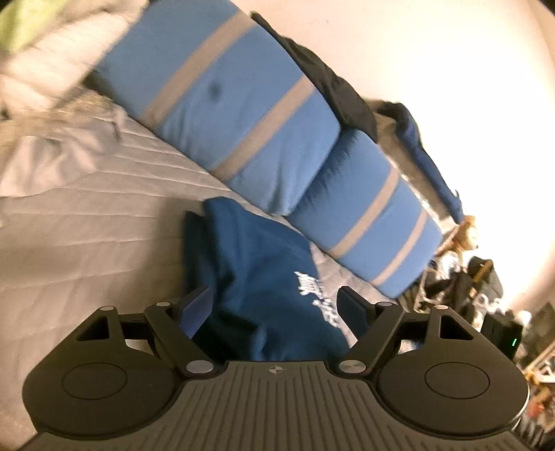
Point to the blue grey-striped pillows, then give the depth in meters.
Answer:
(222, 115), 0.483 meters

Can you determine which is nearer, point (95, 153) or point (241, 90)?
point (95, 153)

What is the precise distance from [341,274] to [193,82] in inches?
24.51

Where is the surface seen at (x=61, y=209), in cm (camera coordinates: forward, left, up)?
(22.6, 25.0, 2.8)

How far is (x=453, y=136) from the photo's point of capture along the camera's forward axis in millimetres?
942

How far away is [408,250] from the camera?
793mm

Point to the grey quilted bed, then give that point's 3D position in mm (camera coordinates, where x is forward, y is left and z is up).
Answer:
(87, 226), at (248, 222, 8)

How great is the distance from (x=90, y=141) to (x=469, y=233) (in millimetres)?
1485

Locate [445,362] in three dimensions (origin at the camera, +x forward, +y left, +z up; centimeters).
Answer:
(5.6, -5.0, -3.8)

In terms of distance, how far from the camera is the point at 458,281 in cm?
84.7

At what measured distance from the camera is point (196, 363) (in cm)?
6.4

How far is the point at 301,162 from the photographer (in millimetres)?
600

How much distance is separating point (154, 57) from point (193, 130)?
0.597 feet

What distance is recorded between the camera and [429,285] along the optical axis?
34.42 inches

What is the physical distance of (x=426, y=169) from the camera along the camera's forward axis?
748 mm

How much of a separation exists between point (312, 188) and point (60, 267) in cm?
57.8

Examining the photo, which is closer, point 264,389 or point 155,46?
point 264,389

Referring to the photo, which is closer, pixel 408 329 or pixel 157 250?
pixel 408 329

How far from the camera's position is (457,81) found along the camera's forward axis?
78.6 centimetres
